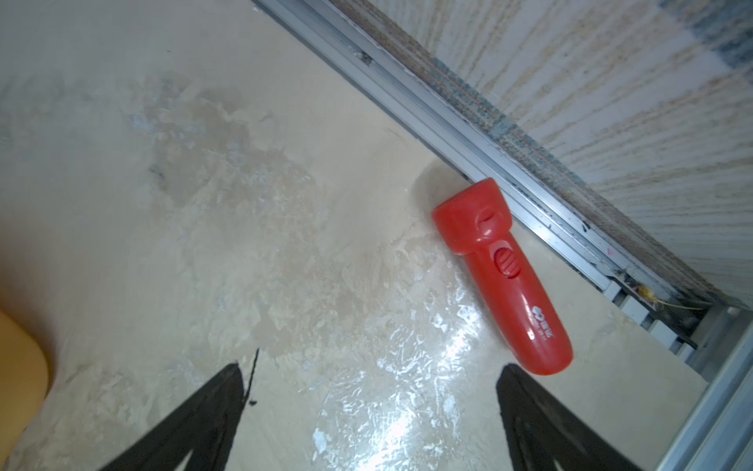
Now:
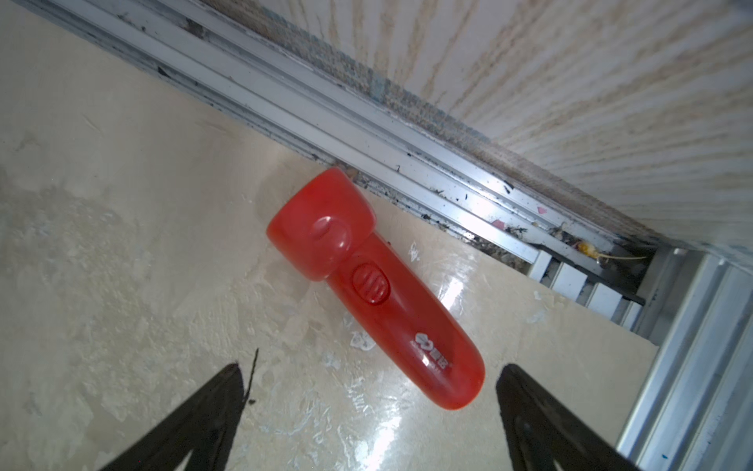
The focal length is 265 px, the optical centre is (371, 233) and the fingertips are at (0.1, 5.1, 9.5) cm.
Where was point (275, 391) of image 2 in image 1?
[393, 336]
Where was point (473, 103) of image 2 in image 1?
[586, 154]
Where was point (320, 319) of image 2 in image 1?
[438, 289]
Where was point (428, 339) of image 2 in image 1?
[541, 313]
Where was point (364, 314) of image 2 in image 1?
[493, 284]
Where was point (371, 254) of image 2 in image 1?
[509, 244]
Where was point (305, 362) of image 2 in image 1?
[420, 319]
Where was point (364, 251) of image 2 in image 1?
[505, 240]
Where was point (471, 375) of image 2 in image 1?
[563, 352]
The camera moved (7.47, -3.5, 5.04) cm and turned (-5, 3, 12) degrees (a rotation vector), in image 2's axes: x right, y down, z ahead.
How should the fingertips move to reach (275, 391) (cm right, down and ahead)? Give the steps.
In image 1: (393, 336)
Lens distortion: small
Without the rotation = (393, 336) rotated by (5, -3, -12) degrees = (397, 305)
Disparity in x = 397 - 275 = 122 px
Pixels from centre = 397 - 371 = 26 px
Depth = (focal length * move right - pixels from centre * move ahead) / disparity = (265 * 7.47 - 26 * 5.04) / 122 = (1979.55 - 131.04) / 122 = 1848.51 / 122 = 15.2 cm
Right of the camera ~ -5.5 cm
Down from the camera ~ 8.5 cm
From the fingertips = (right, down, depth) - fingertips = (-5.5, 8.5, 15.2) - (0.1, 5.1, 9.5) = (-5.6, 3.4, 5.7) cm
Is that point where the fingertips would close? no
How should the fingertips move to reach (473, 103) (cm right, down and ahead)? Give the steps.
In image 1: (586, 154)
Lens distortion: small
Without the rotation = (586, 154) rotated by (5, -3, -12) degrees = (548, 90)
Disparity in x = 548 - 473 = 75 px
Pixels from centre = 548 - 371 = 177 px
Depth = (focal length * move right - pixels from centre * move ahead) / disparity = (265 * 7.47 - 177 * 5.04) / 75 = (1979.55 - 892.08) / 75 = 1087.47 / 75 = 14.5 cm
Right of the camera ~ 5.6 cm
Down from the camera ~ -6.6 cm
From the fingertips = (right, down, depth) - fingertips = (5.6, -6.6, 14.5) - (0.1, 5.1, 9.5) = (5.5, -11.7, 5.0) cm
Is that point where the fingertips would close? no
